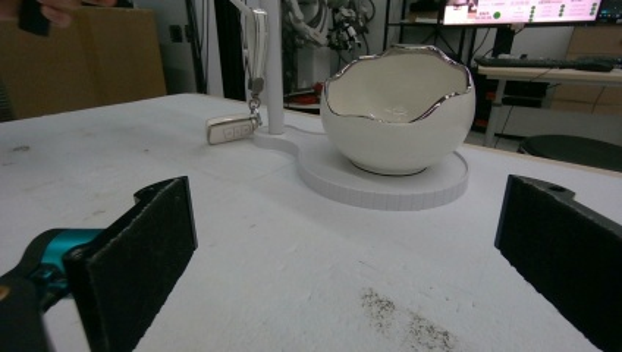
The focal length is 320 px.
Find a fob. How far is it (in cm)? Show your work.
Location: (232, 128)
Edges: (207, 132), (259, 122)
Size in pixels = √((259 - 207)² + (132 - 122)²) = 53 px
True size ≈ 6.9 cm
Depth = focal length · true size / size in pixels = 320 · 6.9 / 53 = 41.7 cm
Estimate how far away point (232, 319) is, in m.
0.16
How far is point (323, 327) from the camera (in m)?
0.15
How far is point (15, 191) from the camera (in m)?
0.28
